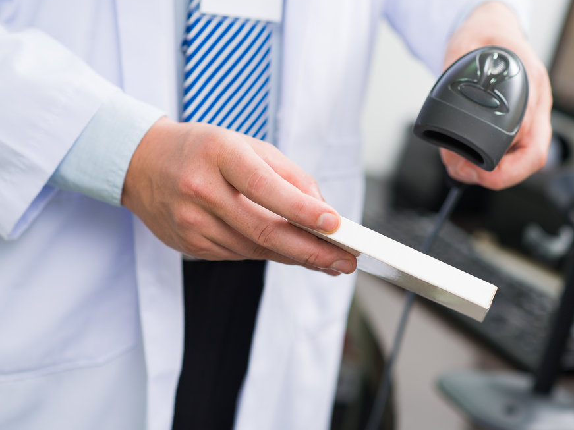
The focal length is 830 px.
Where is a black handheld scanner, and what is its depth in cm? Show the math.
Position in the image: (477, 105)
Edge pixels: (448, 149), (513, 53)
Size in pixels = sqrt((513 - 448)^2 + (149 - 53)^2) = 116 px
Physical size ≈ 7.5 cm
Depth = focal length * physical size / size in pixels = 830 * 7.5 / 116 = 53.7 cm
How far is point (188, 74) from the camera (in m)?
0.611
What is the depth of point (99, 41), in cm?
58.3
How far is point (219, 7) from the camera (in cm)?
59.8
